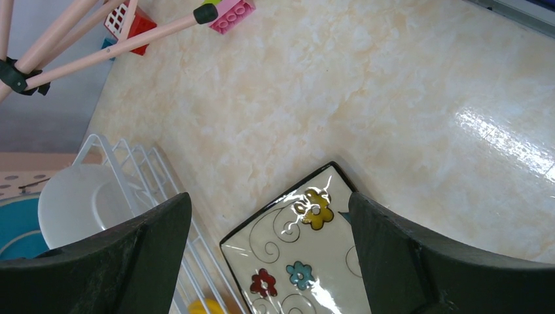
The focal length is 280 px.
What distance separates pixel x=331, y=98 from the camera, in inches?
13

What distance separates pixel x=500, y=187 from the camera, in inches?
10

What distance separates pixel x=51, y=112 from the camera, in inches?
22

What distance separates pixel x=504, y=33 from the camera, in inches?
10

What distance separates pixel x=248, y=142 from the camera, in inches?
16

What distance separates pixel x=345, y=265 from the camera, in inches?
13

